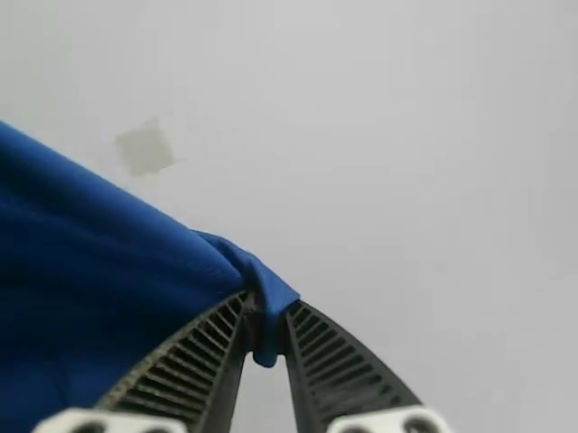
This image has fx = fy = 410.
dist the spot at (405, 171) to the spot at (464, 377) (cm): 19.1
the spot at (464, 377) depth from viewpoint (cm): 36.5
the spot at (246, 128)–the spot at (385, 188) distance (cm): 13.0
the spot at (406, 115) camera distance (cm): 35.8
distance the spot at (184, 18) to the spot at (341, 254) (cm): 23.3
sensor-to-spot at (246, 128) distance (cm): 33.8
